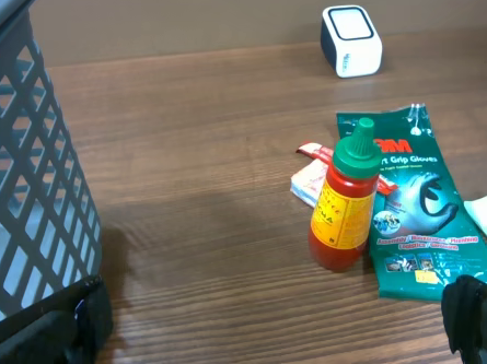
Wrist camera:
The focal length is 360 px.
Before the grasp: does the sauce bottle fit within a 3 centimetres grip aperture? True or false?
false
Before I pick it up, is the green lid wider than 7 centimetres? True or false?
false
